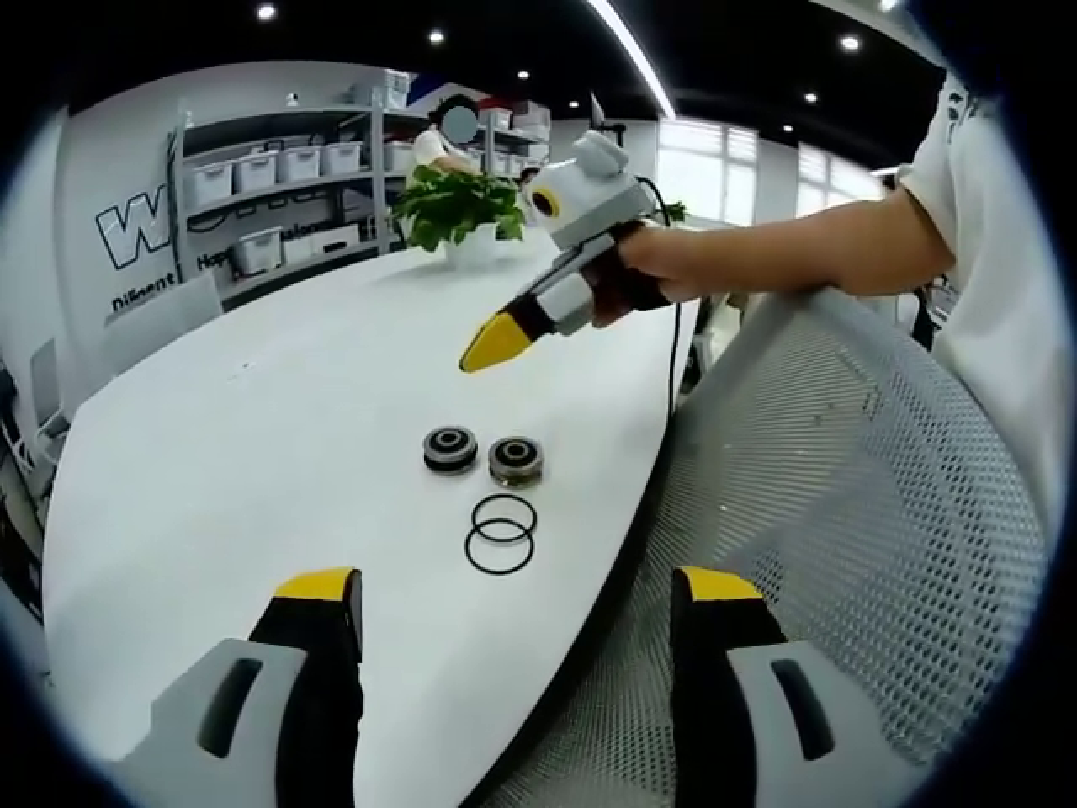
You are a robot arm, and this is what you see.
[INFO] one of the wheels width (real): 4 centimetres
